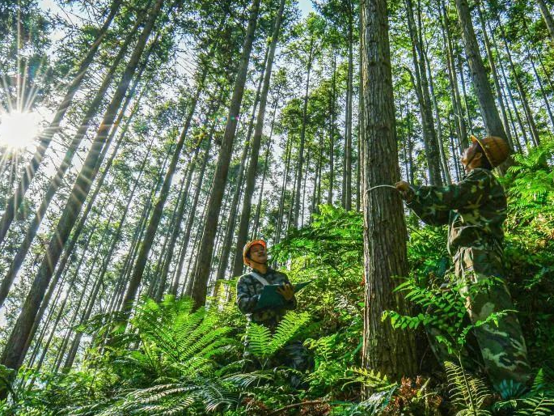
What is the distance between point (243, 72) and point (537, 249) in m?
7.44

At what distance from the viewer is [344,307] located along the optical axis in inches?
124

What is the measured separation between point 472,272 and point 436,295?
0.34m

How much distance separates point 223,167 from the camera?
738 cm

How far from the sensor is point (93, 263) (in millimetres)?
29292

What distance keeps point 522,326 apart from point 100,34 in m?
12.6

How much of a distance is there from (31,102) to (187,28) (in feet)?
23.8

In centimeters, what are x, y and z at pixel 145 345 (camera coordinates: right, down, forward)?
(-111, 116, 272)

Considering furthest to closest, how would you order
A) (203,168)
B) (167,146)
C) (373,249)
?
(167,146), (203,168), (373,249)

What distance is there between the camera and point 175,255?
3654cm

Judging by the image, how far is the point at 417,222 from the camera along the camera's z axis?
4.83 metres

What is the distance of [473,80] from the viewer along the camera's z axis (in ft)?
21.1

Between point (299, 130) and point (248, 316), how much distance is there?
2099 cm

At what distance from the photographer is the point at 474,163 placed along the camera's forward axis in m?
2.80

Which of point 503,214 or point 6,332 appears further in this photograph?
point 6,332

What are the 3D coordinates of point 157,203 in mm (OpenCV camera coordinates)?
(-4245, -157, 11445)

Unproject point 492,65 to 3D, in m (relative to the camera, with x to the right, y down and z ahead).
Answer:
(10.22, -6.78, 15.17)

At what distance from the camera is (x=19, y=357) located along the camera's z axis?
19.7 feet

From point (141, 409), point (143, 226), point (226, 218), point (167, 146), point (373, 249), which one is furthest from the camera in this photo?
point (226, 218)

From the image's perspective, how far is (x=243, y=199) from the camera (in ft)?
34.0

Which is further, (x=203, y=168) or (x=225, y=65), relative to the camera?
(x=203, y=168)

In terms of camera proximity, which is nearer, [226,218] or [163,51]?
[163,51]

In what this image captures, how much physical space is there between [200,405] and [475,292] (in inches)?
74.8
